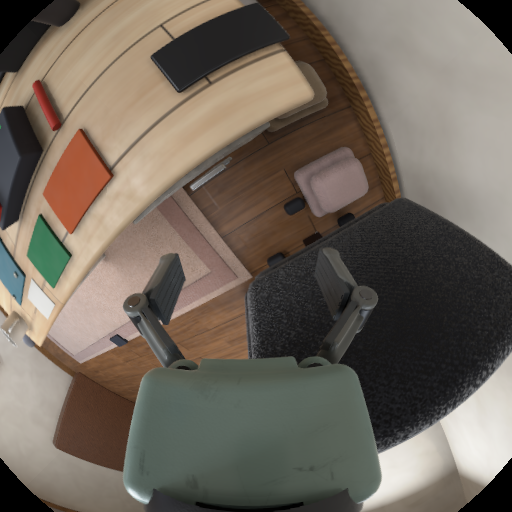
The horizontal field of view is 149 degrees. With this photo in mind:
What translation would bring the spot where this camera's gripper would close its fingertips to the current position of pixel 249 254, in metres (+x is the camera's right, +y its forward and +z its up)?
(-0.031, 0.956, 0.014)

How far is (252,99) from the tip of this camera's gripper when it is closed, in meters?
0.17

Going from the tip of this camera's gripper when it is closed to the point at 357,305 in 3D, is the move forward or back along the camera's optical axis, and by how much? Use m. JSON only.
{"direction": "back", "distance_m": 0.048}

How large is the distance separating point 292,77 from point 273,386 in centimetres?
25.2

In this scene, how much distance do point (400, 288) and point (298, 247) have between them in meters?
0.85

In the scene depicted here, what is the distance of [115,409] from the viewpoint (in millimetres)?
2166

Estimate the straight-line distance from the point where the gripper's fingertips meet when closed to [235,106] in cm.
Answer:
16.4

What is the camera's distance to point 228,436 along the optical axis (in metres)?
0.03

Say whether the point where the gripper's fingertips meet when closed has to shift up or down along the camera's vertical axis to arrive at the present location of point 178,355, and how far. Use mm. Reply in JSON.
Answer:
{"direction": "down", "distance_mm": 38}

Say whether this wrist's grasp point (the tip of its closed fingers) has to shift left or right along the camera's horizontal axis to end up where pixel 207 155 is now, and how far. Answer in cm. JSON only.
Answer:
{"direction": "left", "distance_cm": 4.8}

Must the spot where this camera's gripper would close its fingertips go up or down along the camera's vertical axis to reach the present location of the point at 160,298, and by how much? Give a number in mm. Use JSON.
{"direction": "down", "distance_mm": 18}

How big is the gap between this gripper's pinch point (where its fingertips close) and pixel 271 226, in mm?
898

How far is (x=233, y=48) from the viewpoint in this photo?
0.12m

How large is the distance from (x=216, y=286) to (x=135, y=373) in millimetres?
1957

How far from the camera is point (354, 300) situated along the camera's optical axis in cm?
9.0

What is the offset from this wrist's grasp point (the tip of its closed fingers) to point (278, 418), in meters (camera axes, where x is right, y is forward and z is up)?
(0.011, -0.098, -0.036)

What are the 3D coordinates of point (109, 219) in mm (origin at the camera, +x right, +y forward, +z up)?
(-197, 209, 49)

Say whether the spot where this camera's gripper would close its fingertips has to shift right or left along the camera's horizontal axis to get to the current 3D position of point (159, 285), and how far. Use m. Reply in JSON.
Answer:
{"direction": "left", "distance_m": 0.050}

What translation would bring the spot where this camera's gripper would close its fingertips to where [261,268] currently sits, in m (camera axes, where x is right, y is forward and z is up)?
(0.037, 1.011, -0.067)

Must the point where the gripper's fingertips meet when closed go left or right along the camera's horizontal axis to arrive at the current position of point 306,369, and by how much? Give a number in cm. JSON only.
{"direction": "right", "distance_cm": 2.0}
